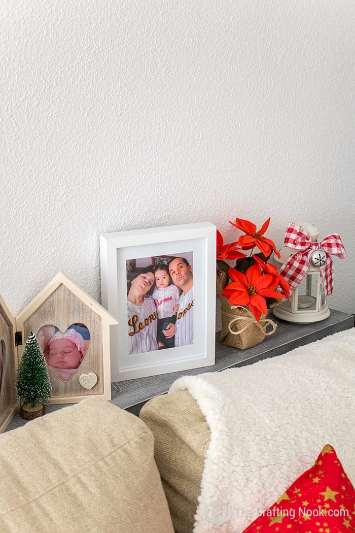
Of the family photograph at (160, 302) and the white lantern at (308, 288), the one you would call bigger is the white lantern.
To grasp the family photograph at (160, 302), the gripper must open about 0.11 meters.
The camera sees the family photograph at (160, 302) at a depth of 1.49 meters.
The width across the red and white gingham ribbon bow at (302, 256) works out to 0.13 meters.
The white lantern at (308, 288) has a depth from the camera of 1.78 meters.
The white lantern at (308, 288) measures 0.11 meters across.
